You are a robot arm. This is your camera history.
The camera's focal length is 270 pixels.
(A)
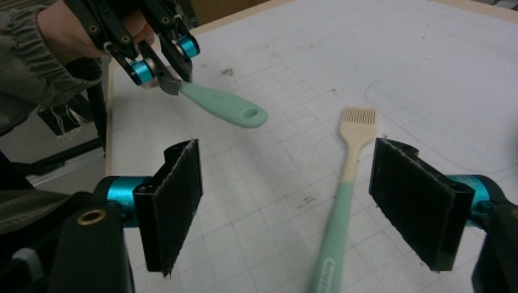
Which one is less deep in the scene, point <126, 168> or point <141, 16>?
Point <141, 16>.
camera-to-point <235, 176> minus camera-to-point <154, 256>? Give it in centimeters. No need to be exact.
17 centimetres.
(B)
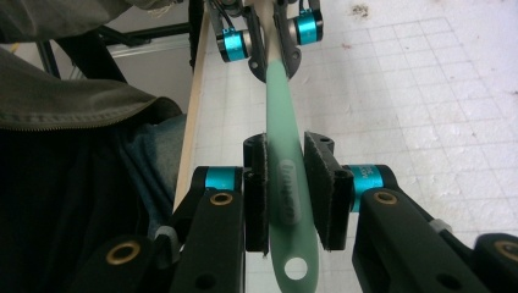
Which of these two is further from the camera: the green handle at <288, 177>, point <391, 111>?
Point <391, 111>.
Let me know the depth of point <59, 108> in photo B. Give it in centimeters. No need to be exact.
30 centimetres.
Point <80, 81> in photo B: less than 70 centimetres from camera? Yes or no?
Yes.
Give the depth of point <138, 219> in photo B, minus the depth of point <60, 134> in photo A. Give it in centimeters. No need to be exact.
-126 centimetres.
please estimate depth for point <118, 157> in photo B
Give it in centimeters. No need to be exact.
33 centimetres.
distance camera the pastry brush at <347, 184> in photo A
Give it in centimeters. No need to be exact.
21 centimetres.
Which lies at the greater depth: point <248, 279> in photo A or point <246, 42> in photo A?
Point <246, 42> in photo A.
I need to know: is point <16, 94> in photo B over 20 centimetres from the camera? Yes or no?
Yes.
